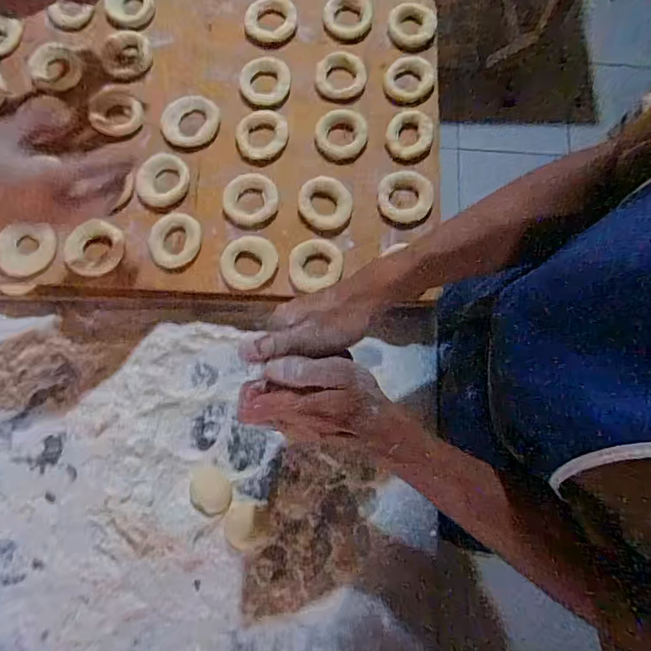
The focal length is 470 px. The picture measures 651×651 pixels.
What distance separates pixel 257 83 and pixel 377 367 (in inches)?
14.71

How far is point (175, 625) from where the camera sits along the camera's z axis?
47.1 cm

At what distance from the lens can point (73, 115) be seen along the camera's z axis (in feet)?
1.822

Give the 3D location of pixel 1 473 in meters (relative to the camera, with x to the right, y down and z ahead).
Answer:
(-0.349, 0.159, 0.504)

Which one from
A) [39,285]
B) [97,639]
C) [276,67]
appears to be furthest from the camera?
[276,67]

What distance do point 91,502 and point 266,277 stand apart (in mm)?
301

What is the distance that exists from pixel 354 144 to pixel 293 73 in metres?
0.128

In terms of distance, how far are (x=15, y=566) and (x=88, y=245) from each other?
344 mm

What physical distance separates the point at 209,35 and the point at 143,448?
50.5cm

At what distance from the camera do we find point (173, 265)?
523mm

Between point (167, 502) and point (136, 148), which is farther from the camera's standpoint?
point (136, 148)

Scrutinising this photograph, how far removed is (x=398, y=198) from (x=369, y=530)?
0.372m

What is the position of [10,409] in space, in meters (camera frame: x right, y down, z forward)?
(-0.349, 0.093, 0.519)

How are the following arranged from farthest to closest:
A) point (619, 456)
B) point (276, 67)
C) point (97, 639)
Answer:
1. point (276, 67)
2. point (97, 639)
3. point (619, 456)

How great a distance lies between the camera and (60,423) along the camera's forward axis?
517 mm

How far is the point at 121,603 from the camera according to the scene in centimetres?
47.4

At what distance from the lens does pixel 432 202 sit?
1.769 ft

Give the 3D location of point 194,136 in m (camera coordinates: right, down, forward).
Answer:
(-0.157, -0.226, 0.559)

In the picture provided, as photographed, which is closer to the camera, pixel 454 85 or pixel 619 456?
pixel 619 456

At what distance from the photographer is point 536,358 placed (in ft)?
1.329

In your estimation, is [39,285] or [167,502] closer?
[167,502]

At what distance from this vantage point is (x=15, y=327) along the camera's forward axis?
535mm

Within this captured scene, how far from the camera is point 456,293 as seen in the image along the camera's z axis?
0.430 m
